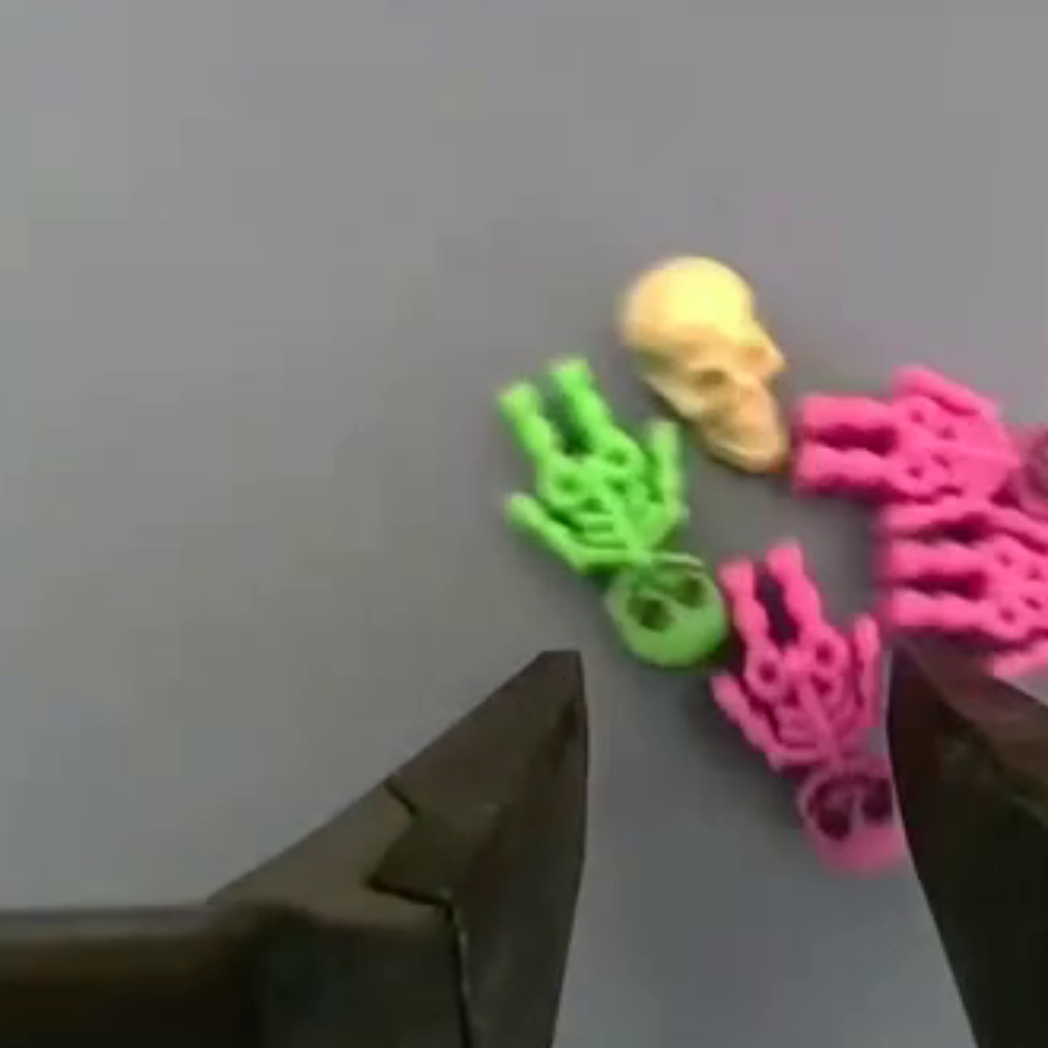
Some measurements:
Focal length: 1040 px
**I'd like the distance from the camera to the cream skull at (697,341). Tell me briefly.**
About 11.2 centimetres.

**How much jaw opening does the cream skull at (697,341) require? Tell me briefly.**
About 1.3 centimetres.

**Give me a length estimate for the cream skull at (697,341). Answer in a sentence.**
I'd put the cream skull at (697,341) at 2.6 centimetres.

